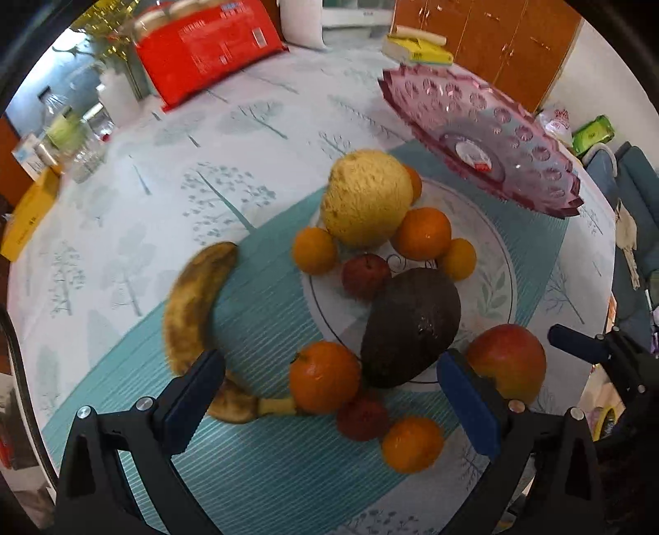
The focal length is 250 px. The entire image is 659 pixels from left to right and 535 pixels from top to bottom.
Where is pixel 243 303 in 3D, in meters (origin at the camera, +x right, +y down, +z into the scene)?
(-0.065, 0.018, 0.186)

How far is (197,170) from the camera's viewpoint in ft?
0.78

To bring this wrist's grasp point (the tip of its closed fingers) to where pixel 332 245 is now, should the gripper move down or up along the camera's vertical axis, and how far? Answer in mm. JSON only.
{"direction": "up", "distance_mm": 59}

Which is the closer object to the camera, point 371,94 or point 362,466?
point 362,466

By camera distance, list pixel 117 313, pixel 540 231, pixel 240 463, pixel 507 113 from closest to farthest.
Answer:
1. pixel 240 463
2. pixel 117 313
3. pixel 540 231
4. pixel 507 113

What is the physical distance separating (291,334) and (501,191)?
19.3cm

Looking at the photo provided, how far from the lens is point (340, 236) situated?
174 mm

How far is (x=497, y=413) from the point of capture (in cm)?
6.1

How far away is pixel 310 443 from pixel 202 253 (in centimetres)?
15.9

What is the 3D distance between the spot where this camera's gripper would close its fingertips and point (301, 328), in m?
0.05

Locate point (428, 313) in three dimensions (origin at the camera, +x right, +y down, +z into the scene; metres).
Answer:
(0.059, 0.020, 0.141)

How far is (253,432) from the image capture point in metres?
0.15

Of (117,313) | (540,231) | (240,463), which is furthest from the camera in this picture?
(540,231)

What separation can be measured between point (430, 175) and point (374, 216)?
0.461ft

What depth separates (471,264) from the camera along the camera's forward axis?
180 mm

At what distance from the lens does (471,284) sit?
19.8 cm

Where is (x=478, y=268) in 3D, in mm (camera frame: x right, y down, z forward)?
(139, -10, 205)

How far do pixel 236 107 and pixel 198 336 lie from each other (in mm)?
324

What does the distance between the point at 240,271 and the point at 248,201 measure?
7.2cm

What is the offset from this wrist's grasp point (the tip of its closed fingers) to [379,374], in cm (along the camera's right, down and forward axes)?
(3.1, 2.3, 1.3)

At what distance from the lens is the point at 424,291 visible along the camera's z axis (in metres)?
0.14

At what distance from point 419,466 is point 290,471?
0.09 meters

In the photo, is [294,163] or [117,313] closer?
[117,313]

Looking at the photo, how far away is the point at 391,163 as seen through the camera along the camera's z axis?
0.16 m

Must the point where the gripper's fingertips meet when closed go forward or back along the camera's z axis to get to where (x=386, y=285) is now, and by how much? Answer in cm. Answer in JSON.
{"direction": "forward", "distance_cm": 2.9}

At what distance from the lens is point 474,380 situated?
8.0 centimetres

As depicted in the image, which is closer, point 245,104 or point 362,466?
point 362,466
